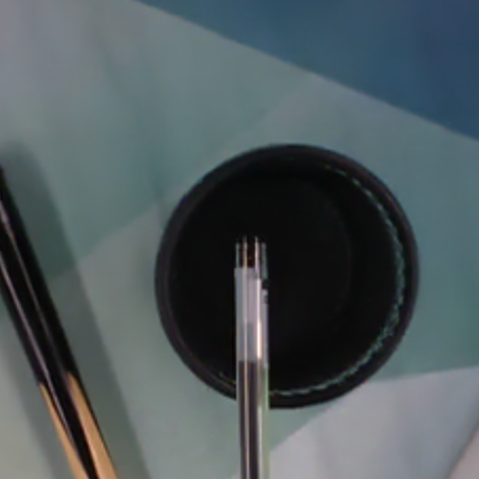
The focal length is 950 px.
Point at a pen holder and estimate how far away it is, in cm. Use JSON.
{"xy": [292, 195], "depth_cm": 40.9}
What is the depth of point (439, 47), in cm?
40.6
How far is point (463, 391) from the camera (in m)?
0.44
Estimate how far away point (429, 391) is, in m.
0.43
